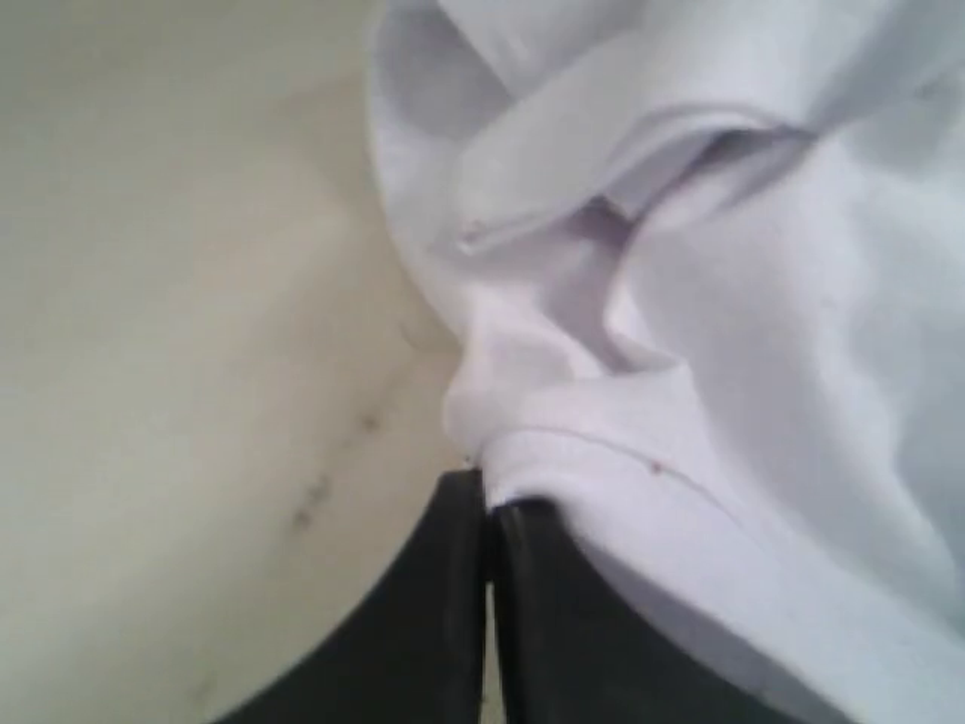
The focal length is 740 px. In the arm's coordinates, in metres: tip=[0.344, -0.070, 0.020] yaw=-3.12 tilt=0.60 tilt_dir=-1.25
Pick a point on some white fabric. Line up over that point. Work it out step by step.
White fabric: at (709, 189)
Where the gripper would land: (529, 515)
Error right in the picture ~ 0.041 m
Error up in the picture ~ 0.067 m
Picture right, in the arm's axes = (cos(yaw), sin(yaw)) = (cos(-3.12), sin(-3.12)) = (-1.000, -0.022)
Picture up, in the arm's axes = (-sin(yaw), cos(yaw)) = (0.022, -1.000)
Move = error right * picture right + error up * picture up = 0.041 * (-1.000, -0.022) + 0.067 * (0.022, -1.000) = (-0.040, -0.068) m
New position = tip + move = (0.344, -0.070) + (-0.040, -0.068) = (0.304, -0.138) m
Distance to move = sqrt((-0.040)**2 + (-0.068)**2) = 0.079 m
Lined up already (within 0.02 m)? 0.079 >= 0.02, so no
